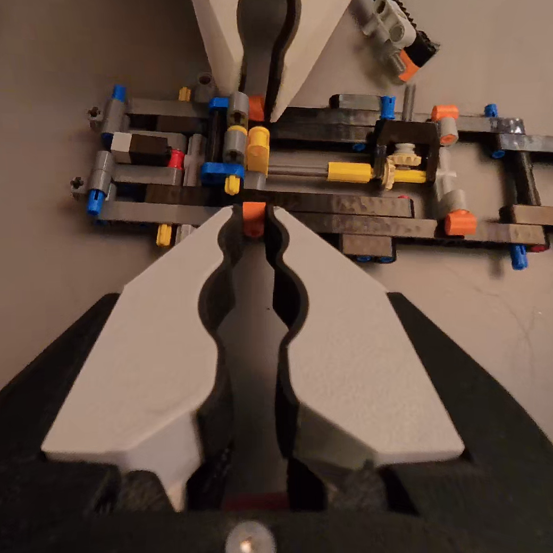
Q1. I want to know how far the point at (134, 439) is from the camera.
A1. 6.5 centimeters.

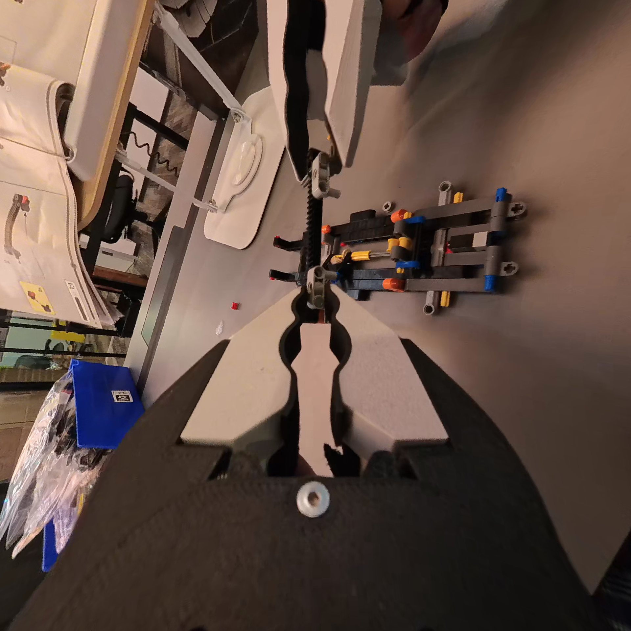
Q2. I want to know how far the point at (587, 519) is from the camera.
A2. 11.6 centimeters.

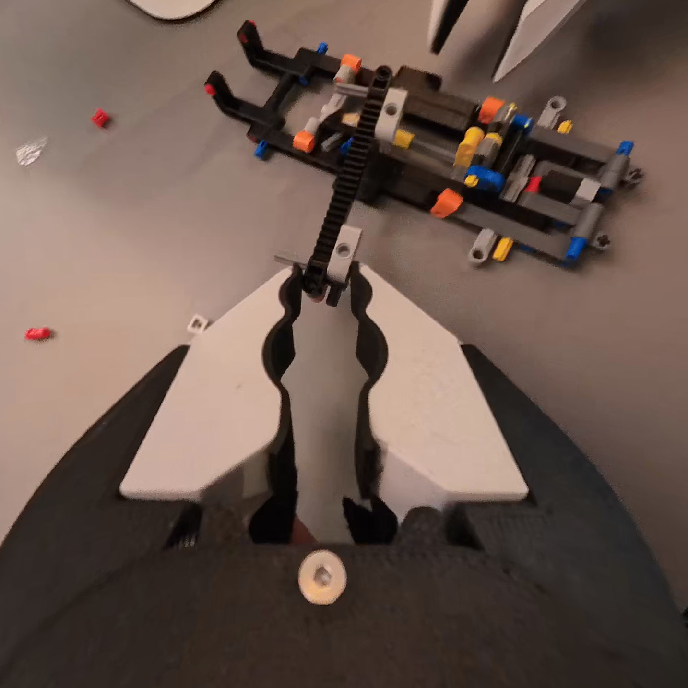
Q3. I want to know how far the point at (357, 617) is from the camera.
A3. 4.9 centimeters.

